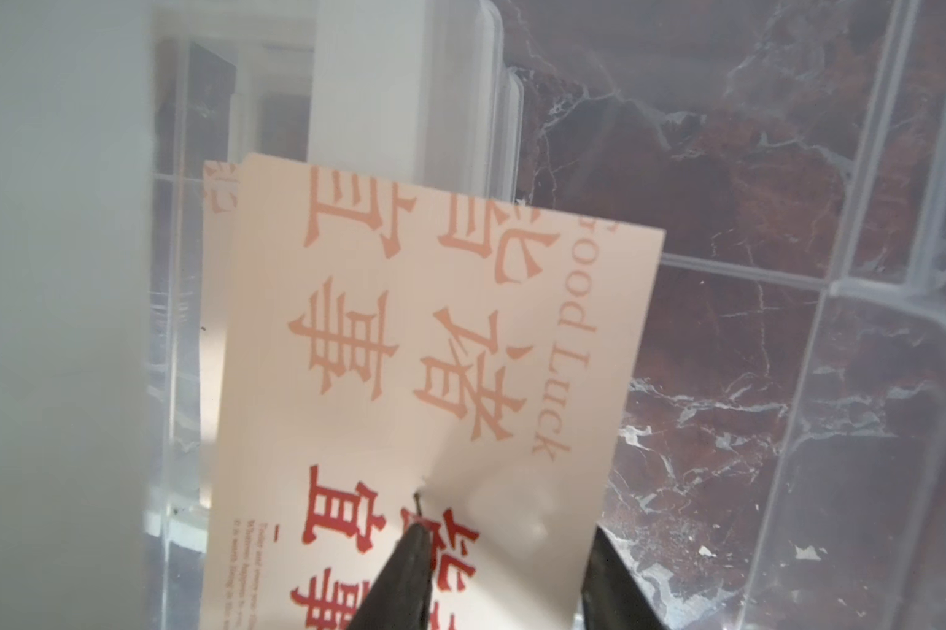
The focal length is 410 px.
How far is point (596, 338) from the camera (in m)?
0.080
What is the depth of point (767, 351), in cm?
21.2
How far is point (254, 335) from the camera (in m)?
0.095
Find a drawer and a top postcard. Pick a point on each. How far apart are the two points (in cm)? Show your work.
Drawer: pixel (880, 381), depth: about 20.4 cm
Top postcard: pixel (434, 350), depth: about 8.7 cm
Gap in the image plane: about 20.4 cm
Depth gap = 20.4 - 8.7 = 11.7 cm
Distance = sqrt(gap in the image plane^2 + depth gap^2) = sqrt(20.4^2 + 11.7^2) = 23.5 cm
